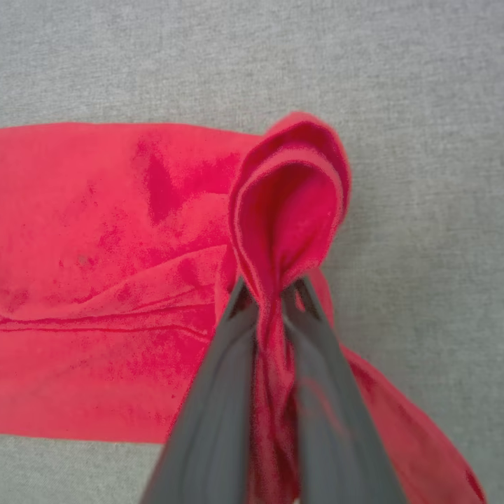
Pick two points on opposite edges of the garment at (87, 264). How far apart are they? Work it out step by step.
Physical span ≈ 15.1 cm
Opposite edges: (87, 124), (87, 438)
Span in the image = 438 - 124 = 314 px
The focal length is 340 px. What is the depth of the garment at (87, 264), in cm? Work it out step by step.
Distance from the camera = focal length * physical span / span in the image = 340 * 15.1 / 314 = 16.4 cm
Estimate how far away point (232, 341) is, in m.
0.074
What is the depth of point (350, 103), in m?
0.146
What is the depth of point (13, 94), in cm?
18.1
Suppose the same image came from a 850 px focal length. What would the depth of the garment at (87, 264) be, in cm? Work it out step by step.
Distance from the camera = focal length * physical span / span in the image = 850 * 15.1 / 314 = 40.9 cm
